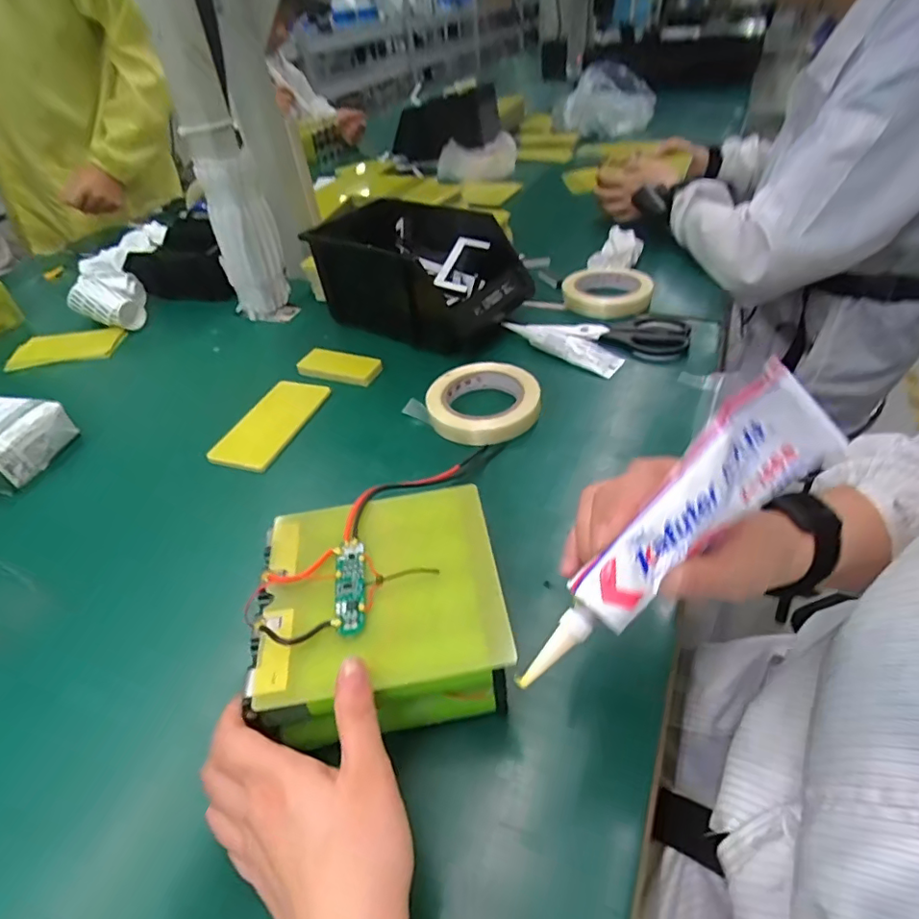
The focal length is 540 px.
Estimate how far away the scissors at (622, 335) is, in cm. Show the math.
Edges: (507, 328), (691, 328)
True size across the view ≈ 22.4 cm
Size in pixels = 691 - 507 = 184 px
Depth = focal length × true size / size in pixels = 540 × 22.4 / 184 = 65.7 cm
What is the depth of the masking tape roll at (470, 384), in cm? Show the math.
Edges: (423, 406), (541, 406)
True size across the view ≈ 12.1 cm
Size in pixels = 541 - 423 = 118 px
Depth = focal length × true size / size in pixels = 540 × 12.1 / 118 = 55.4 cm
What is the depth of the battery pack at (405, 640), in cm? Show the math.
Edges: (245, 687), (513, 634)
True size across the view ≈ 17.4 cm
Size in pixels = √((513 - 245)² + (687 - 634)²) = 273 px
Depth = focal length × true size / size in pixels = 540 × 17.4 / 273 = 34.4 cm
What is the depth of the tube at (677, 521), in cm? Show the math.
Edges: (517, 685), (829, 418)
True size across the view ≈ 18.3 cm
Size in pixels = √((829 - 517)² + (685 - 418)²) = 411 px
Depth = focal length × true size / size in pixels = 540 × 18.3 / 411 = 24.0 cm
